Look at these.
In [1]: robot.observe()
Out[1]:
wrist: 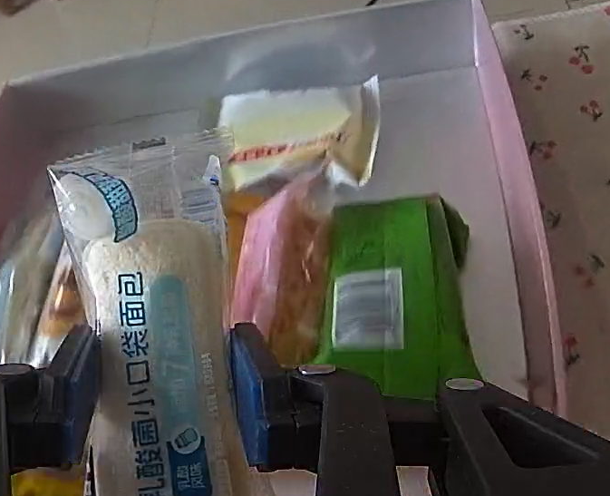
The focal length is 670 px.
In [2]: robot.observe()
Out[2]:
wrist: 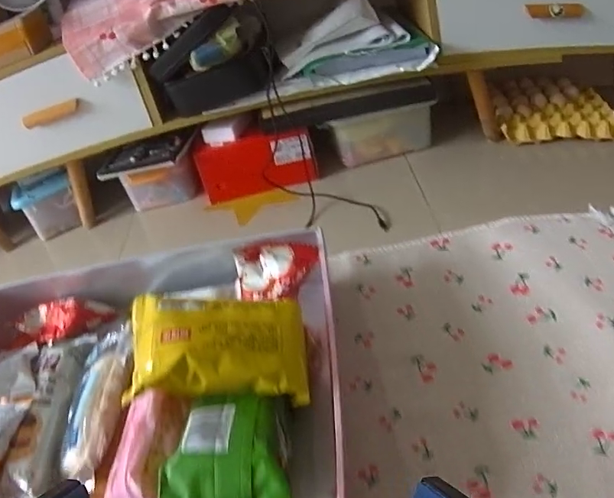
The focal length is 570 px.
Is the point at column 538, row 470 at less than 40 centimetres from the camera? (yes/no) Yes.
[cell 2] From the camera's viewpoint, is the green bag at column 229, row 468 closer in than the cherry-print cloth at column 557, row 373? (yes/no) Yes.
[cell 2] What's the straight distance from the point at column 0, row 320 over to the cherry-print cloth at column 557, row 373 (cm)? 37.6 centimetres.
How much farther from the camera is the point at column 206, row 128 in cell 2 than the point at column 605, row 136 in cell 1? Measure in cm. 82.4 centimetres.
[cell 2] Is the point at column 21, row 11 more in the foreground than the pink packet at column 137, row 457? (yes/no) No.
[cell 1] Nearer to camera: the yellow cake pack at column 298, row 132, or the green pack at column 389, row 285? The green pack.
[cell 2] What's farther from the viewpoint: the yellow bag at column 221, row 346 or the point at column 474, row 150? The point at column 474, row 150.
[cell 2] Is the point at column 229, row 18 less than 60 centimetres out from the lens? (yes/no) No.
